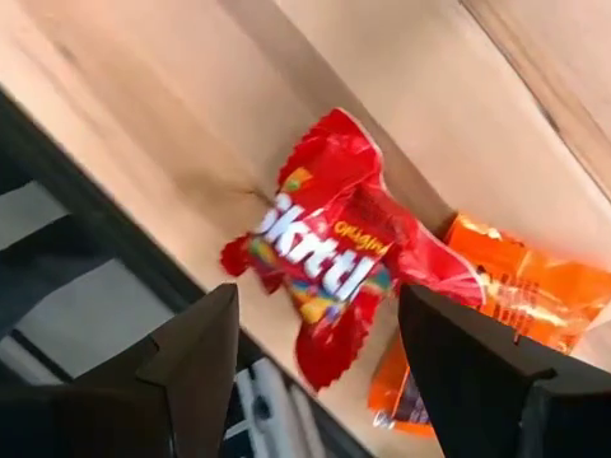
Judging by eye, point (141,392) is 0.054 m from the camera.
Looking through the camera, point (73,159) is about 0.156 m away.
The z-distance from the camera to point (241,246) is 0.126 m.
Measured in 3D, the distance from point (190,283) to point (73,159) is 0.067 m.
In camera coordinates, point (190,283) has a depth of 0.169 m.
The distance between the lens and point (539,89) is 0.116 m.
Of point (139,136) and point (213,369), the one with the larger depth is point (139,136).
